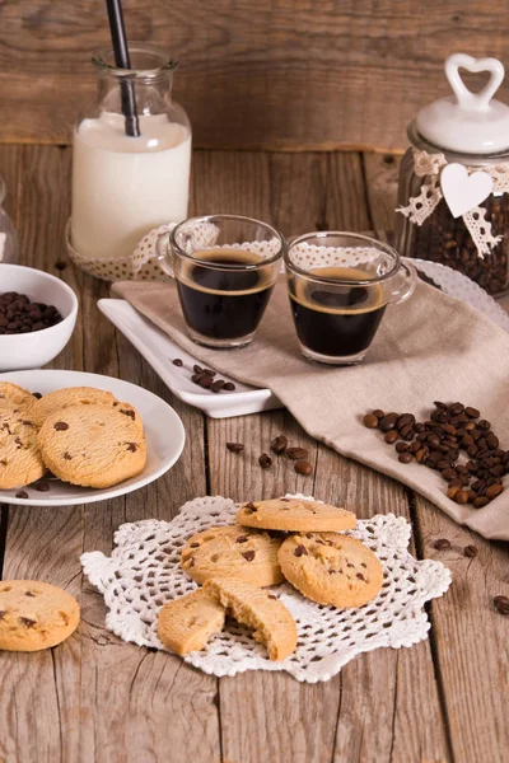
Question: Tell me how far it is between the chocolate chip cookie at pixel (294, 515) and the white ceramic plate at pixel (182, 375).
a) 3.4 inches
b) 1.6 inches
c) 7.2 inches
d) 15.1 inches
Answer: c

Question: I'd like to know how much farther the glass espresso cup at pixel (342, 293) is than the white crochet doily at pixel (316, 623) from where the camera is.
a) 12.2 inches
b) 6.3 inches
Answer: b

Question: Need the closer of the chocolate chip cookie at pixel (294, 515) and the glass milk bottle to the camera.
a) the glass milk bottle
b) the chocolate chip cookie
Answer: b

Question: How far does the white crochet doily at pixel (316, 623) sit from the glass milk bottle at pixel (130, 162)?
a) 15.0 inches
b) 27.0 inches
c) 8.4 inches
Answer: a

Question: How far away does the white ceramic plate at pixel (182, 375) sit from the point where this was shot?
a) 42.1 inches
b) 91.3 inches
Answer: a

